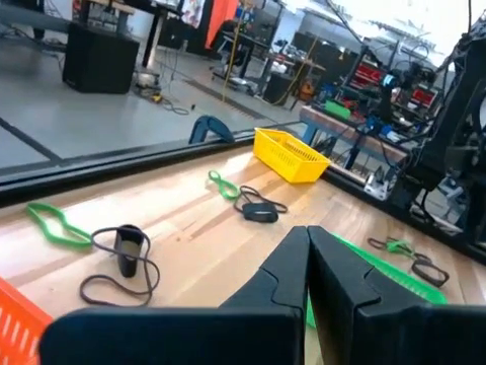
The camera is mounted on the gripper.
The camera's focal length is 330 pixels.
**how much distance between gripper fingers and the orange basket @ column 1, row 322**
18.8 centimetres

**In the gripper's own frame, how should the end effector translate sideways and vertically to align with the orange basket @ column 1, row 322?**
left: 16.5 centimetres, down: 7.8 centimetres

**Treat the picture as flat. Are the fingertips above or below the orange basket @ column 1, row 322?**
above

